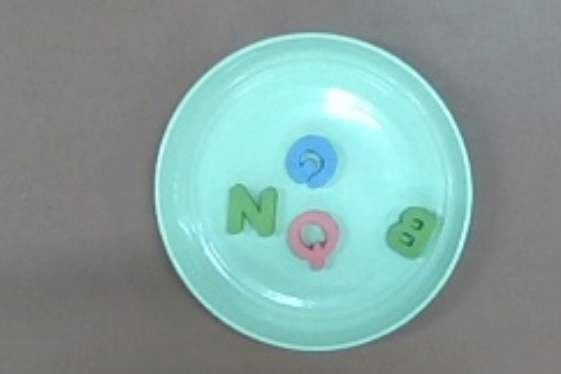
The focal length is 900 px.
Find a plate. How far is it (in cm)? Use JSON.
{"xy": [314, 170], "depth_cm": 57.8}
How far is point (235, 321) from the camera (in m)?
0.579
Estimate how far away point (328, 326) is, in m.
0.586
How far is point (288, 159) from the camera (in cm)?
57.6
